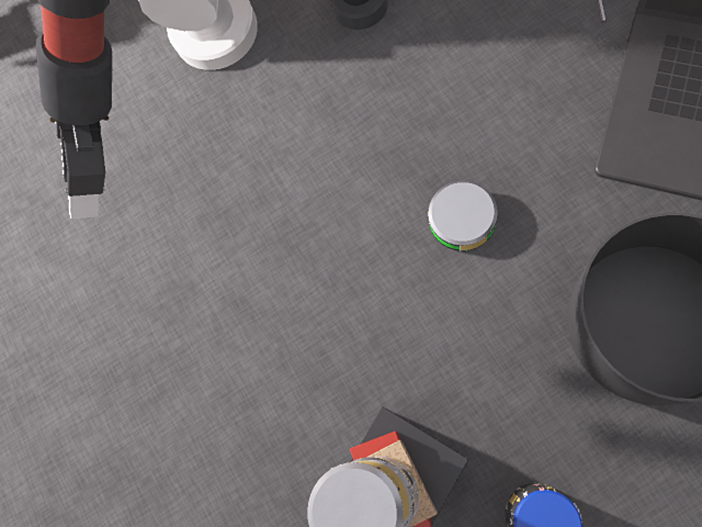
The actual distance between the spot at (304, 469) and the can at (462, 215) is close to 36.7 cm.
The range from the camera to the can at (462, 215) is 86.3 cm.
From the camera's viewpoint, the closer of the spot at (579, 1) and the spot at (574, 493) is the spot at (574, 493).
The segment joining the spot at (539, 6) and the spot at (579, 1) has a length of 5.4 cm.
